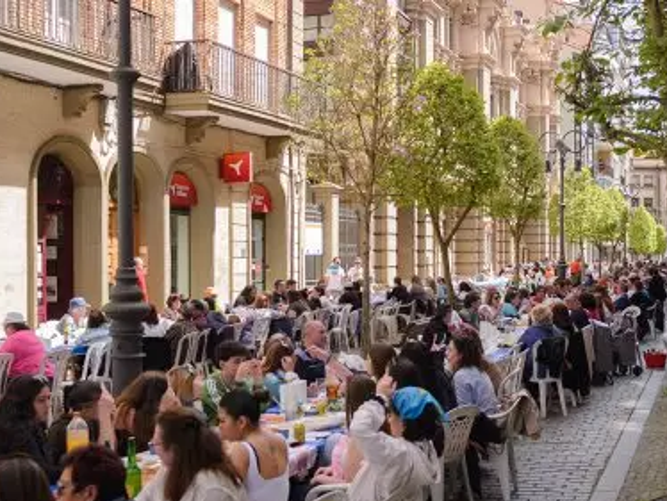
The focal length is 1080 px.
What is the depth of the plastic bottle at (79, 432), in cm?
634.0
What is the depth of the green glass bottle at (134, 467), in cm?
596.1
